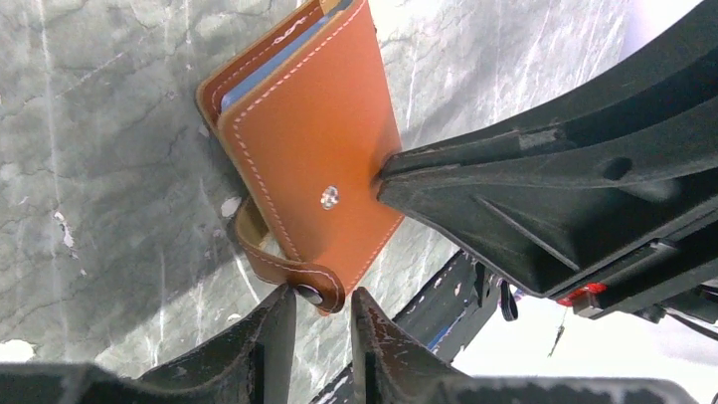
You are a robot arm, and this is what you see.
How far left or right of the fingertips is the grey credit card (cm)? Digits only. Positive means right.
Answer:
-1.7
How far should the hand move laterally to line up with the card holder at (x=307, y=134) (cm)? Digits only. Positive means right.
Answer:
-0.5
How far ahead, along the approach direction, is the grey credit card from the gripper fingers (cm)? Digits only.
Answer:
3.8
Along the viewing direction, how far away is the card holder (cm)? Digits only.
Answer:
13.7
